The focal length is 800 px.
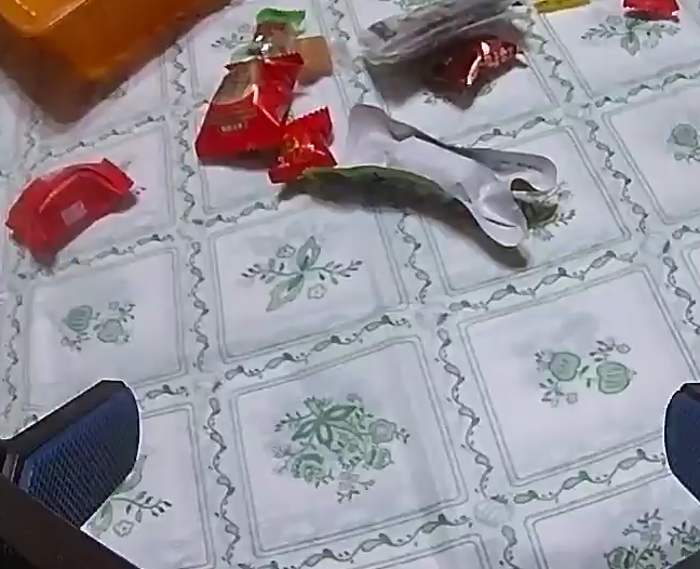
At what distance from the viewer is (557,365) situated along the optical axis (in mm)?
317

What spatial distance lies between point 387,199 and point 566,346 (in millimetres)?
114

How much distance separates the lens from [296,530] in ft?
0.997

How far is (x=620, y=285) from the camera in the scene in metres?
0.329

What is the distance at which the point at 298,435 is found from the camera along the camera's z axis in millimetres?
326

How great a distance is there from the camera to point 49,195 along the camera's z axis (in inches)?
15.65

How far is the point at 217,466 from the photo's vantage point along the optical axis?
326 mm

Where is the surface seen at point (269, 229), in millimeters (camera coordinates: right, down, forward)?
(-39, -26, 389)

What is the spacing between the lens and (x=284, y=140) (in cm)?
39.5

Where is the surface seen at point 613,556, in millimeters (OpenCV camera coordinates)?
(93, 100, 269)

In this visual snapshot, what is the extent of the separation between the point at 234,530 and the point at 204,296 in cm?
11.5

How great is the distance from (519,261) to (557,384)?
0.203ft

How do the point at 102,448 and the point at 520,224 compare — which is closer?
the point at 102,448

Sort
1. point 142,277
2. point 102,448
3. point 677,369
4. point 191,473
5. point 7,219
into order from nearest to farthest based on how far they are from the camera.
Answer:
point 102,448 < point 677,369 < point 191,473 < point 142,277 < point 7,219

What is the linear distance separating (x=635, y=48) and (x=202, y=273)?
255 millimetres

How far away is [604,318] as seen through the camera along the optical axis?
32.3 cm

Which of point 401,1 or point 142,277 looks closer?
point 142,277

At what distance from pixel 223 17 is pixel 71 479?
43.2cm

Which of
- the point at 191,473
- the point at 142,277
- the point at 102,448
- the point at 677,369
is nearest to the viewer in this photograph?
the point at 102,448

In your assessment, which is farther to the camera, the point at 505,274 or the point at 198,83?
the point at 198,83

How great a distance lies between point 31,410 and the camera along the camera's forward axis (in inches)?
14.06

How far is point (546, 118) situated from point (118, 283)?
22.8 cm

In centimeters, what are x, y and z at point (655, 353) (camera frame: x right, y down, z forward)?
(12.2, 2.9, 30.9)
